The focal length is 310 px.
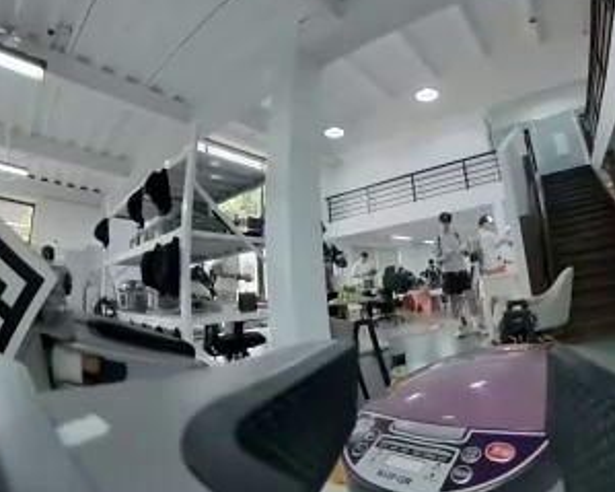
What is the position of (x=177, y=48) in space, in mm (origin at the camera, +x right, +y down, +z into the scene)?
(-1112, -1417, 2244)

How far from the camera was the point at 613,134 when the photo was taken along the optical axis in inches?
97.39

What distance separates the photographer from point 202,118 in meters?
2.735

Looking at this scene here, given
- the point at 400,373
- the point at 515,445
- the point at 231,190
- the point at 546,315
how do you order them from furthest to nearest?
the point at 231,190
the point at 546,315
the point at 400,373
the point at 515,445

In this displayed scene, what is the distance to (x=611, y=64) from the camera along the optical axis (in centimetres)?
167.7

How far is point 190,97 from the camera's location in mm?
2912

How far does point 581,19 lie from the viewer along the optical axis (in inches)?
136.23

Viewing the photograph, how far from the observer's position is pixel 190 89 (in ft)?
9.137

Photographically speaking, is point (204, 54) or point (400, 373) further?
point (204, 54)

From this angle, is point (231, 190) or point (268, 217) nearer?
point (268, 217)

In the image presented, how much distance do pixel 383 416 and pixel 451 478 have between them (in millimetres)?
119

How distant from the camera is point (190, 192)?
1.609m

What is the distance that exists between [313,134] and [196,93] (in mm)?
1603

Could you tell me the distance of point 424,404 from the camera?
0.305 m

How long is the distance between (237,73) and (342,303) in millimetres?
2019

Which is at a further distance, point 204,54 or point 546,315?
point 204,54

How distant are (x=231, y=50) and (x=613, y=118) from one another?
4128mm

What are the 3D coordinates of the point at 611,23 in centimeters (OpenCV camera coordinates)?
(274.1, -219.3, 148.7)

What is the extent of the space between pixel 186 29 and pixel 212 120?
854 mm

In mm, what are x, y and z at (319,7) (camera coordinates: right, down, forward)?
(-45, -1365, 1560)

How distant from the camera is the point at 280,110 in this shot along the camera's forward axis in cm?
186.7

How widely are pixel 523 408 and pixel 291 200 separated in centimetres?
158.4

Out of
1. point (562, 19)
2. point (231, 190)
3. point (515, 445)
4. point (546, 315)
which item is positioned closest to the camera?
point (515, 445)
